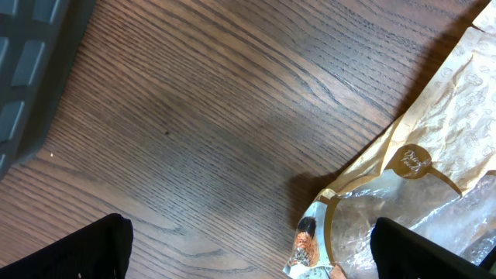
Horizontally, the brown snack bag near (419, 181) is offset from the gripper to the right.
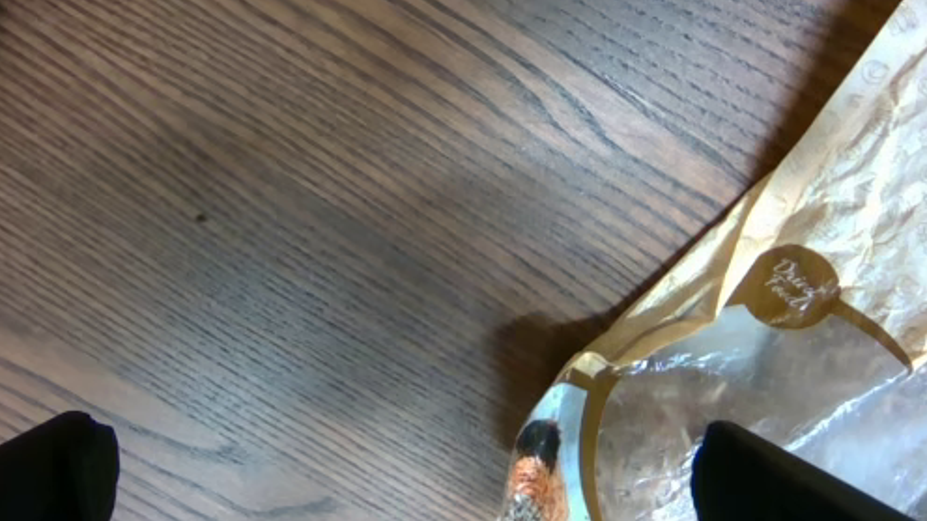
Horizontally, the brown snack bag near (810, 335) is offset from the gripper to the right.
